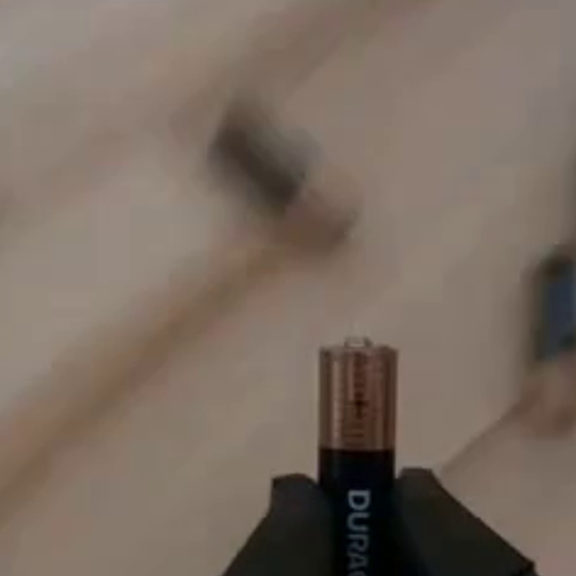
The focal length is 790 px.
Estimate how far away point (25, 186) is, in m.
0.239
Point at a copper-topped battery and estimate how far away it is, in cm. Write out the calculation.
Pixel: (357, 367)
Edge pixels: (358, 338), (358, 450)
Size in pixels = 450 - 338 = 112 px
Real size ≈ 1.4 cm
Distance = focal length × real size / size in pixels = 790 × 1.4 / 112 = 9.9 cm
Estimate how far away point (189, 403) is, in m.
0.218
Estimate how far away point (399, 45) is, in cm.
24.6
